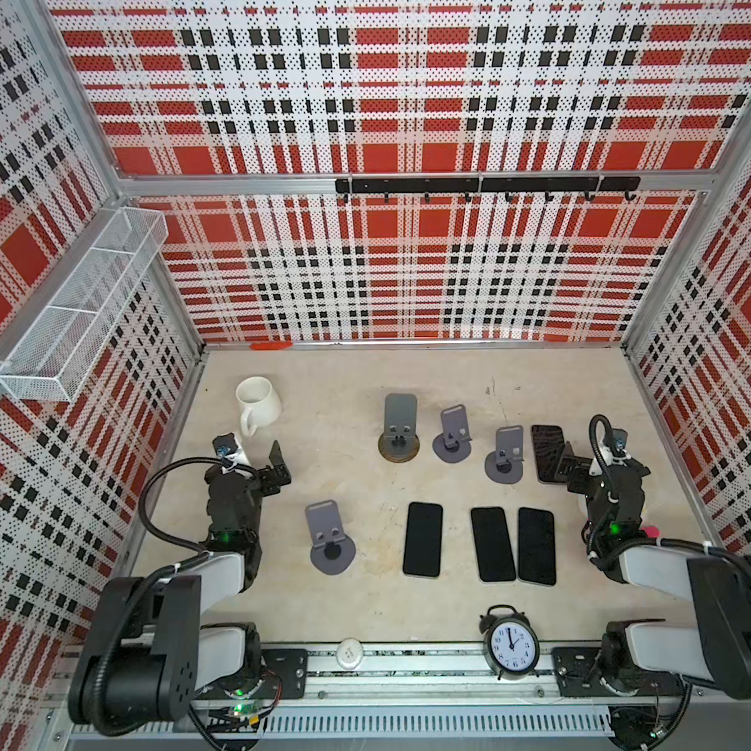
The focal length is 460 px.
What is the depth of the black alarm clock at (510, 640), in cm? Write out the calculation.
Real span ≈ 9.2 cm
Opposite edges: (483, 647), (537, 634)
Span in pixels = √((537 - 483)² + (647 - 634)²) = 56 px
Depth = focal length · real span / span in pixels = 460 · 9.2 / 56 = 75.6 cm
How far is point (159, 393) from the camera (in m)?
1.099
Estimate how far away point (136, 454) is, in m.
1.002
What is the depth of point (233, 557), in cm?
63.5
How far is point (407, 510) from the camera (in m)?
0.930
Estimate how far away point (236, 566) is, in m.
0.634
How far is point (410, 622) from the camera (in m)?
0.805
